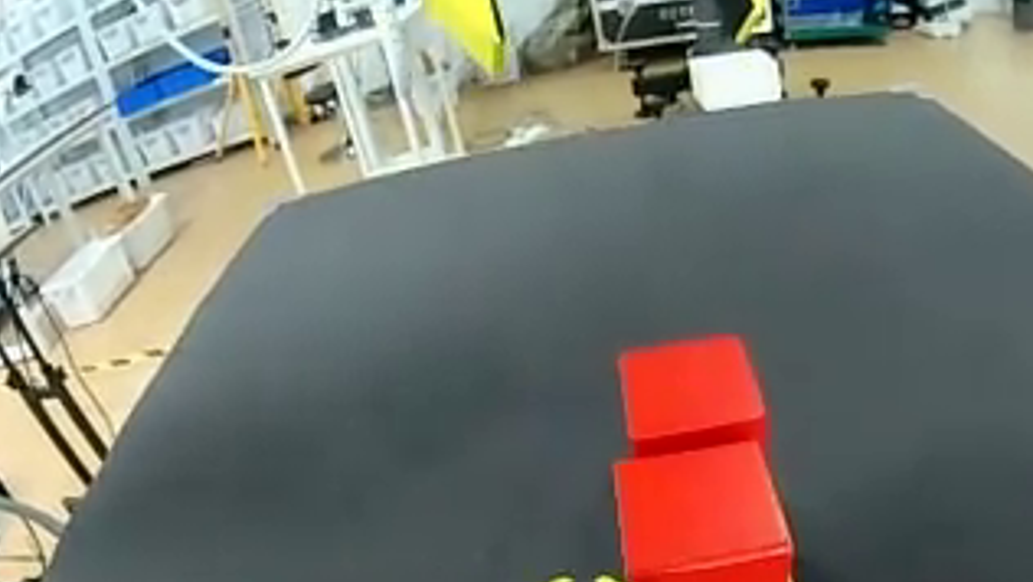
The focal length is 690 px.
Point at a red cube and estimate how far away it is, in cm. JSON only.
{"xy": [701, 521], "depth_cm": 12.5}
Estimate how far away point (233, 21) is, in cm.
333.4
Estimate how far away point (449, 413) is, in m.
0.35
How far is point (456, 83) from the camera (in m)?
3.50
